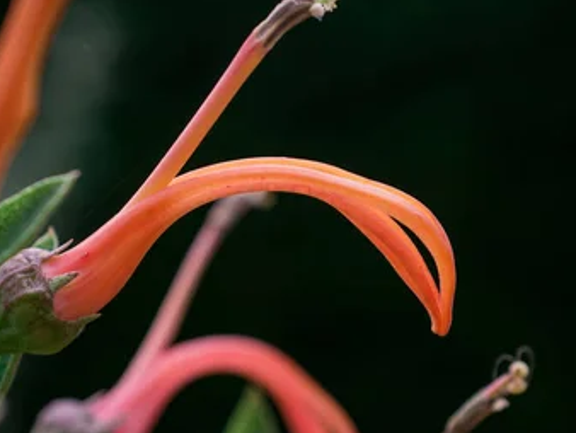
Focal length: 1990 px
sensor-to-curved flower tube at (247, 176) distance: 121 mm
